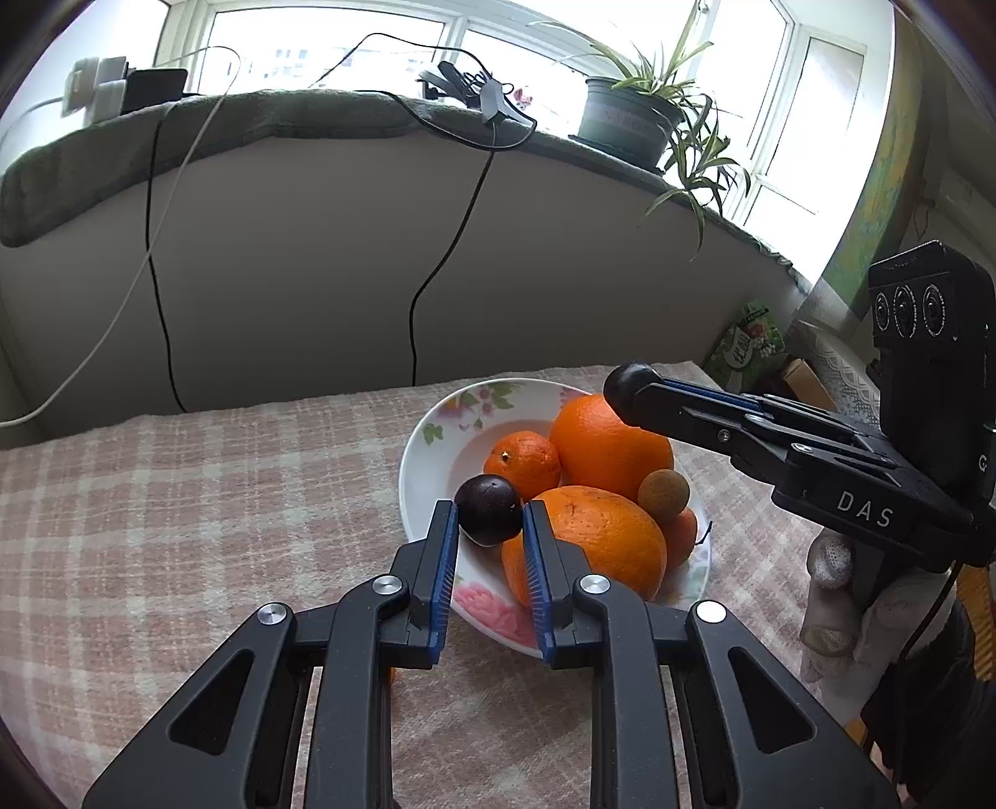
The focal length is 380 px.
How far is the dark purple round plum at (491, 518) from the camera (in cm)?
12.5
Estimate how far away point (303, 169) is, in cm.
22.7
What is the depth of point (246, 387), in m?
0.323
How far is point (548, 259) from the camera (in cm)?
40.1
